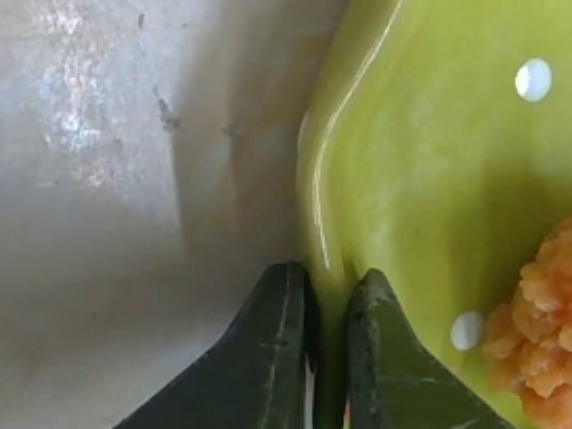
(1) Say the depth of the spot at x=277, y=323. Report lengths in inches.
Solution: The spot at x=277, y=323 sits about 4.6 inches away.
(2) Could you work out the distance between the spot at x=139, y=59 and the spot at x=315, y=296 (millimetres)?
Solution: They're about 43 millimetres apart.
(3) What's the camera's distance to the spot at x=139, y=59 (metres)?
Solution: 0.128 metres, roughly.
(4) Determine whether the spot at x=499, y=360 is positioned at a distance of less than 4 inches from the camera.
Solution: no
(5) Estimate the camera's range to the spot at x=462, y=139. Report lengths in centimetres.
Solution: I'd say 14.6 centimetres.
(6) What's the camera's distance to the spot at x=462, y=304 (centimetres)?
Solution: The depth is 15.8 centimetres.
